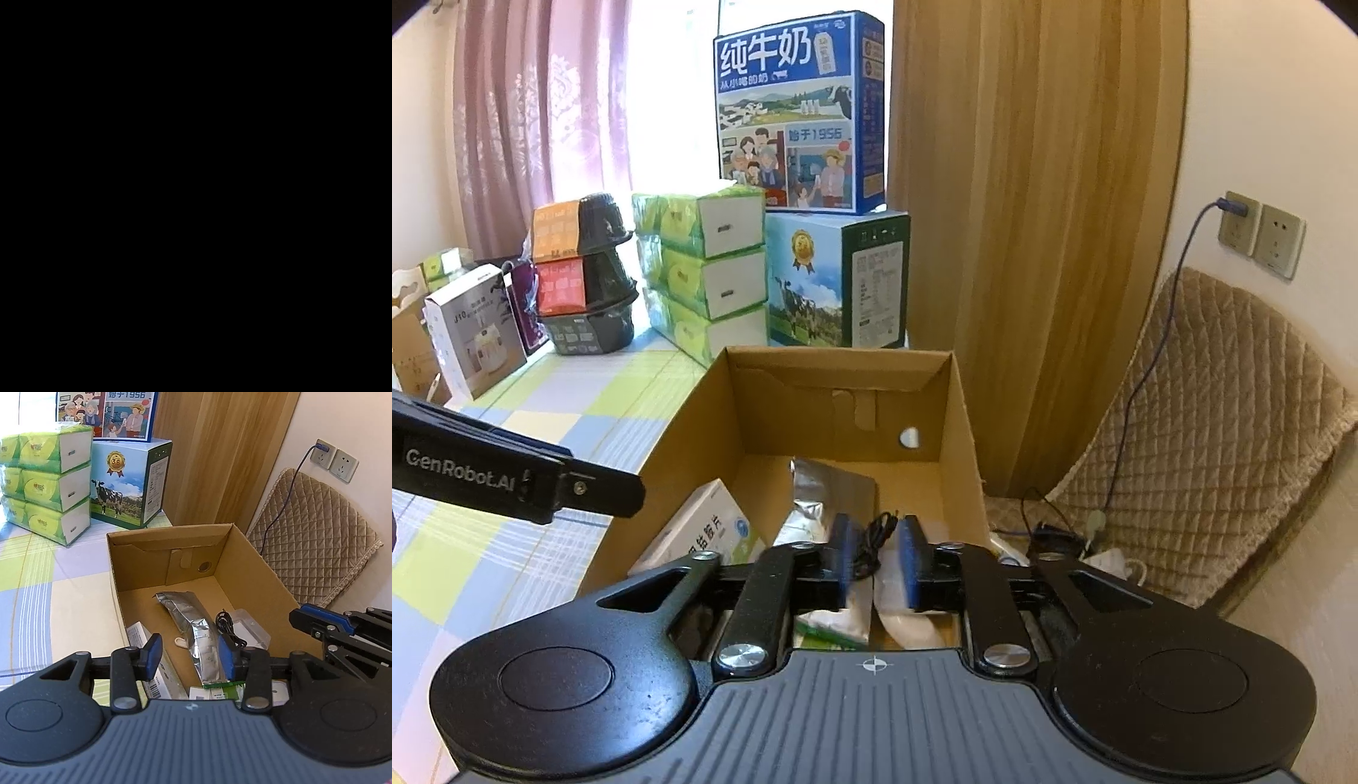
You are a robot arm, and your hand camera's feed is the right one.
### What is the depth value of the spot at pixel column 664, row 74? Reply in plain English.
Estimated at 112.4 cm.

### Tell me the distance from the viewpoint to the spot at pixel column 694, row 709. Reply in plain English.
I'd estimate 4.5 cm.

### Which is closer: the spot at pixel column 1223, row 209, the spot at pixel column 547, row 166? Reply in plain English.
The spot at pixel column 1223, row 209 is nearer the lens.

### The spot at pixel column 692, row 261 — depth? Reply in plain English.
52.0 cm.

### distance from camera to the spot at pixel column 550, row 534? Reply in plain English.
Roughly 36.8 cm from the viewpoint.

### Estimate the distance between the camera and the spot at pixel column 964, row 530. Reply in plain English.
Roughly 29.6 cm.

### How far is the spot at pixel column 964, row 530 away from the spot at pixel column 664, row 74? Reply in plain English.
Around 172.4 cm.

